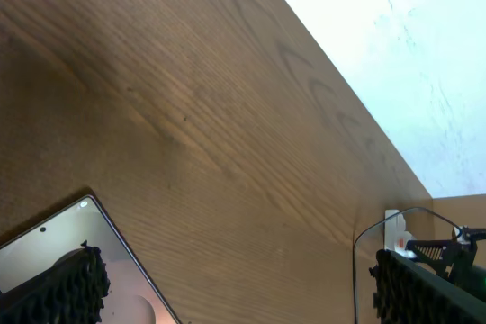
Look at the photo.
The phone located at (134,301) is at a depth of 245 mm.
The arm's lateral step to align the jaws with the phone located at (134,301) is 95 mm left.
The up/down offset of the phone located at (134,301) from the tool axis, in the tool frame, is 141 mm down.
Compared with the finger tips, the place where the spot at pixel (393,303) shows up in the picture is lower.
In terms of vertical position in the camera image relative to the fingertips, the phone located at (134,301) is further down.
